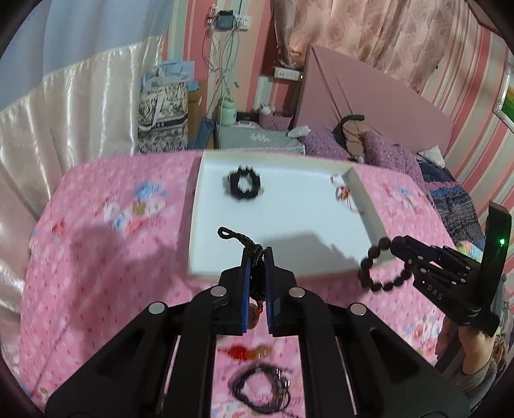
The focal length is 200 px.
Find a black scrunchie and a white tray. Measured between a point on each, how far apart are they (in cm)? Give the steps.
Black scrunchie: at (234, 177), depth: about 34.3 cm
White tray: at (314, 235), depth: about 31.8 cm
Difference in the image plane: about 16.7 cm
Depth difference = 34.3 - 31.8 = 2.5 cm
Total distance = sqrt(difference in the image plane^2 + depth difference^2) = sqrt(16.7^2 + 2.5^2) = 16.9 cm
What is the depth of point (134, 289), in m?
0.21
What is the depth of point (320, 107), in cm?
103.4
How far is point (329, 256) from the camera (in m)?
0.30
